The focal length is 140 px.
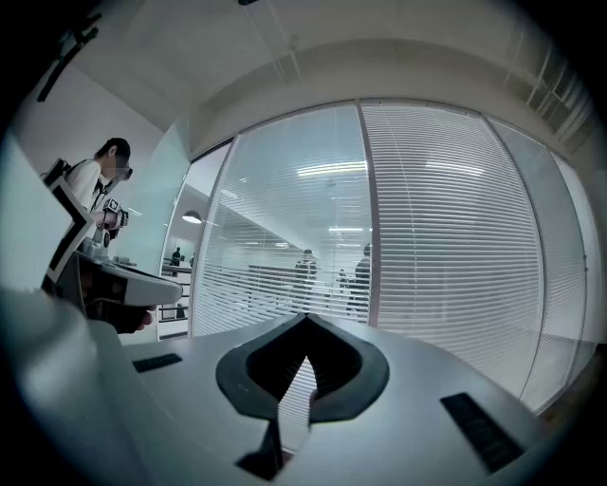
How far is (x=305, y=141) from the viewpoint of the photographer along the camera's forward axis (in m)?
0.777

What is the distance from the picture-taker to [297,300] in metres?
0.580

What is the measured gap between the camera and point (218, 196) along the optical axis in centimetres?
91.3

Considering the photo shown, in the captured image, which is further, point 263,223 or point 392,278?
point 263,223

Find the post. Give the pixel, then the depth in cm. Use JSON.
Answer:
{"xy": [374, 220], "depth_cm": 54.5}

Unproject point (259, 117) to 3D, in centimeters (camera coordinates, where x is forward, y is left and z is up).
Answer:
(100.8, 40.2, 110.5)

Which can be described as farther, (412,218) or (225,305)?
(225,305)

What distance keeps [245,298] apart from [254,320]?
118 mm

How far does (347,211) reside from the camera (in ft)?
1.971

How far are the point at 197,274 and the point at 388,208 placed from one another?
1.153 m

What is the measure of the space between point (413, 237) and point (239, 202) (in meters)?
0.925

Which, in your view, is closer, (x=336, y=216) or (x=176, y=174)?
(x=336, y=216)

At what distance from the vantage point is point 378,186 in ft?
1.877

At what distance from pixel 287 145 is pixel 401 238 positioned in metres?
0.836

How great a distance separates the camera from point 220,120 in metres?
1.178

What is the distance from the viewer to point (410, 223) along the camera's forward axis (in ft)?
1.634

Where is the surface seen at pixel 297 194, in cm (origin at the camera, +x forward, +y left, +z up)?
(70.2, 3.7, 23.9)

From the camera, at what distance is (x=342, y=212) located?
60.6cm
